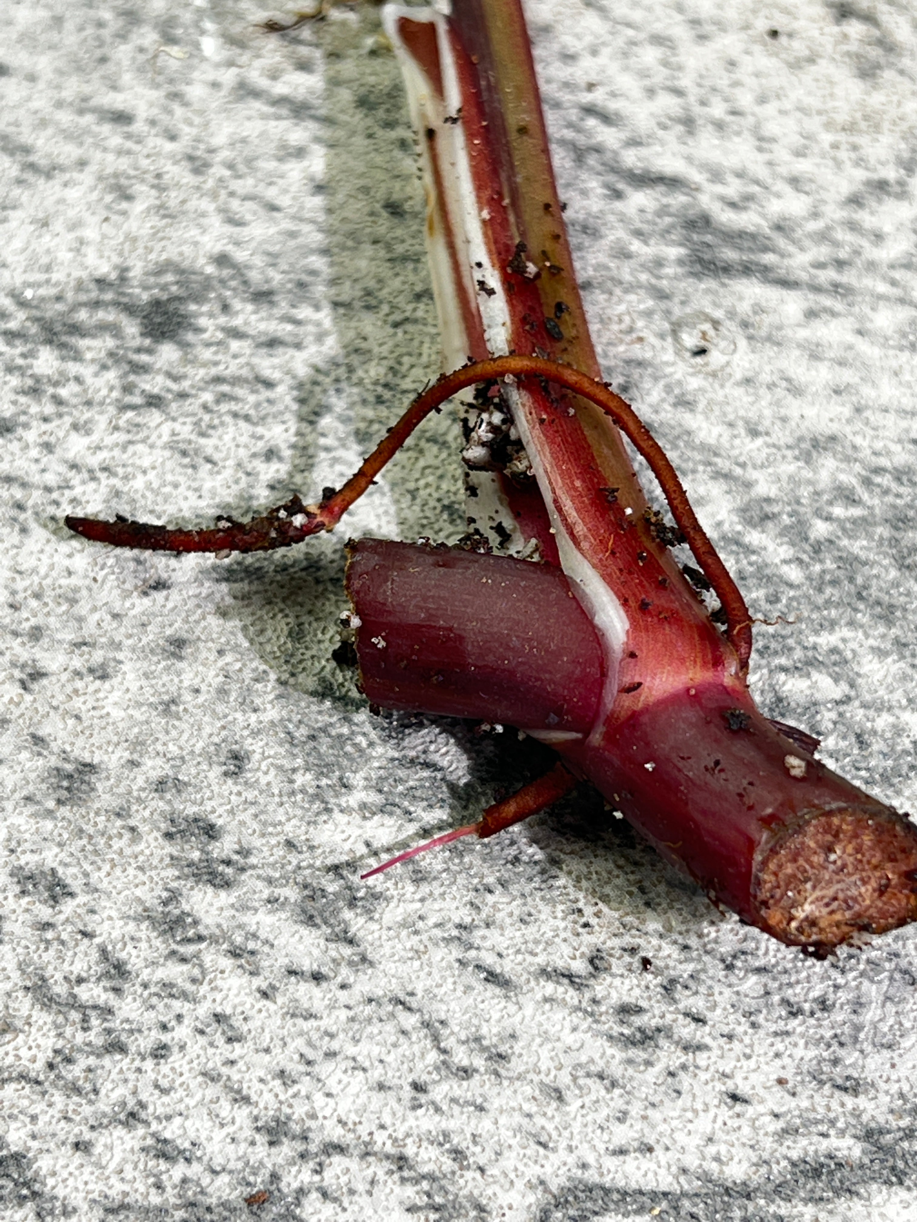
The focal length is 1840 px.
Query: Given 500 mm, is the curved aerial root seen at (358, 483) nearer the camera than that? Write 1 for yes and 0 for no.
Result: 1
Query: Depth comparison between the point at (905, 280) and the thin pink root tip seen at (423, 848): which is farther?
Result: The point at (905, 280) is deeper.
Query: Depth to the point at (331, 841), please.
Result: 18.9 cm or so.
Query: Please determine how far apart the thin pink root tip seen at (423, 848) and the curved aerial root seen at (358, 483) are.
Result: Straight line: 3.7 cm.
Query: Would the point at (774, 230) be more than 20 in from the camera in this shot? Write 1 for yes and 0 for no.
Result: 0
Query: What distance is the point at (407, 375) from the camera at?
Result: The point at (407, 375) sits about 21.0 cm away.
